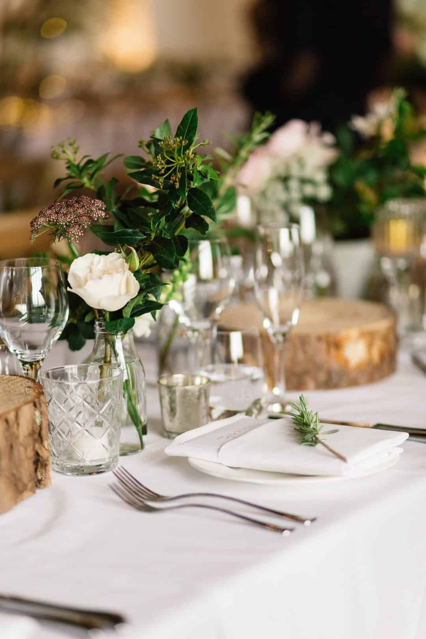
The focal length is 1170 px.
Operator: Of the white dinner plate at (278, 476) and the wine glass at (278, 294), which sits deeper in the scene? Reply in plain English.
Robot: Of the two, the white dinner plate at (278, 476) and the wine glass at (278, 294), the farther is the wine glass.
Operator: What would you say the width of the glass bottle vase at (131, 384) is? Reply in plain English.
Robot: The glass bottle vase at (131, 384) is roughly 6.1 centimetres across.
Operator: Estimate the physical length of the wood slice at (329, 342) from the picture. Reply in plain English.
Robot: Physically, the wood slice at (329, 342) is about 21.7 centimetres in length.
Operator: What is the real-world size of the folded white napkin at (286, 446) at its longest? Reply in plain English.
Robot: End to end, the folded white napkin at (286, 446) spans about 21.0 centimetres.
Operator: Identify the larger of the wine glass at (278, 294) and the glass bottle vase at (131, 384). Reply in plain English.
Robot: For the wine glass at (278, 294) versus the glass bottle vase at (131, 384), the larger object is the wine glass.
